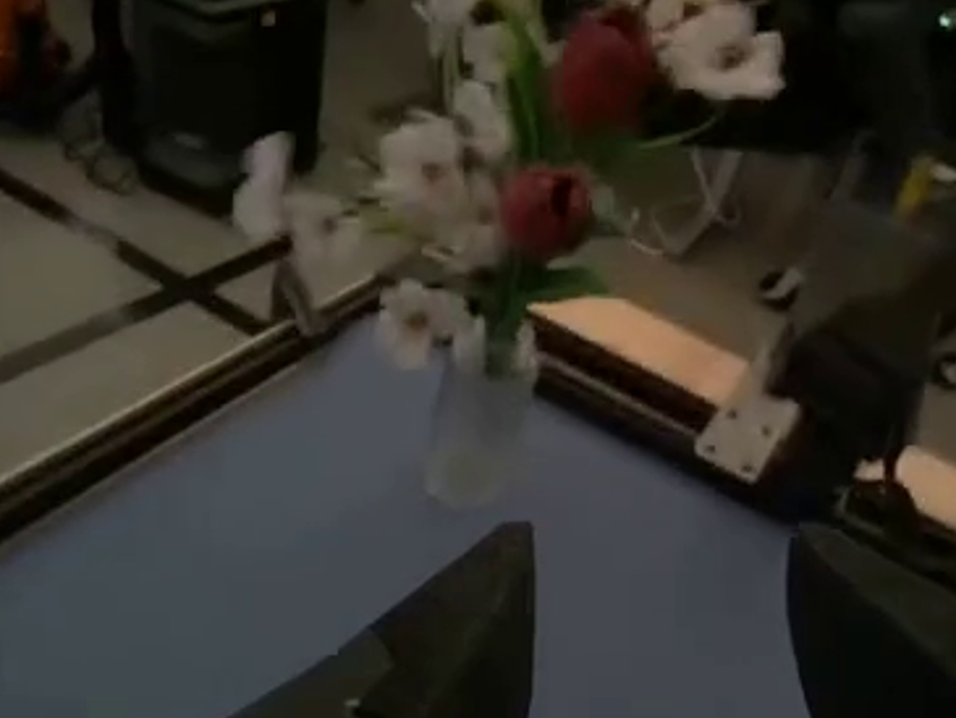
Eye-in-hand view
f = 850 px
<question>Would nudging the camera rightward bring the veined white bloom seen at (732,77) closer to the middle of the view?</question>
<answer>yes</answer>
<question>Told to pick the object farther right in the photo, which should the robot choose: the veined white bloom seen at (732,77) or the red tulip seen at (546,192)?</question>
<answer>the veined white bloom</answer>
